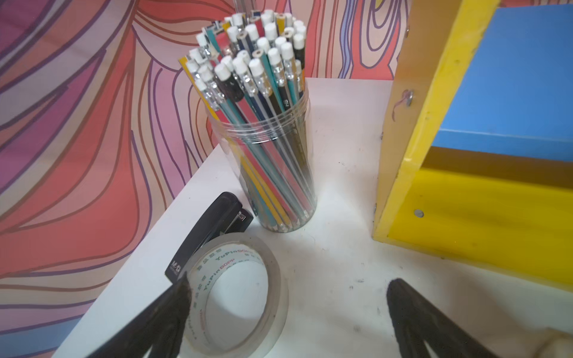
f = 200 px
What distance lies between the black stapler at pixel (210, 229) and the tips of the gripper in cm? Answer in a sentence.
Answer: I'd put it at 14.3 cm.
Relative to where the hand is now, is the tape roll at pixel (238, 297) left or right? Answer in a sentence.
Answer: The answer is left.
To aim the TCP right at the tape roll at pixel (238, 297), is that up or down in the image? Tell me briefly.
Answer: Down, in its own frame.
